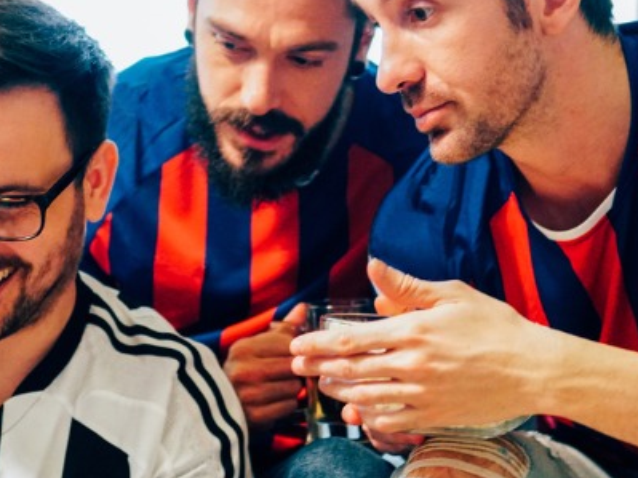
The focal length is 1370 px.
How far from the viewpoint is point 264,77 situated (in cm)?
178

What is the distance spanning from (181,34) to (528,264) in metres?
1.66

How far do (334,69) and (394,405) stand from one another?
1.95ft

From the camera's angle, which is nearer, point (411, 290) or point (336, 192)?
point (411, 290)

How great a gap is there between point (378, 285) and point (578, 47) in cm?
41

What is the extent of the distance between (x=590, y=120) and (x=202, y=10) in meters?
0.55

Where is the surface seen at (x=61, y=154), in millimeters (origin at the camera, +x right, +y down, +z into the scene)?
(-279, -92, 1474)

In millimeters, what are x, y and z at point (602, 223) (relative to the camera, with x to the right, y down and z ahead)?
(325, -18, 1606)

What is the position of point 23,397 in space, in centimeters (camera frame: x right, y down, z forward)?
(-32, 17, 144)

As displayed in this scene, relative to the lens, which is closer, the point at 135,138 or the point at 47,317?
the point at 47,317

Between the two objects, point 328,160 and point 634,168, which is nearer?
point 634,168

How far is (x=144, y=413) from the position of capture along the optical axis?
1.45m

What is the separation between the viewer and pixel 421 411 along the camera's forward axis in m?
1.37

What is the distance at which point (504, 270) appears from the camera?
167 centimetres

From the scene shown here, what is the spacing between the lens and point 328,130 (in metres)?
1.86

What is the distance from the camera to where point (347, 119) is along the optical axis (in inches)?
75.3

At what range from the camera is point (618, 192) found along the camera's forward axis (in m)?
1.59

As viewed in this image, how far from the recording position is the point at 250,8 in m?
1.78

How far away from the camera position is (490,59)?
1.60 m

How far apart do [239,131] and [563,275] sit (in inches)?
18.7

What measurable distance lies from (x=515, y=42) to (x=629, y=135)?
17 cm
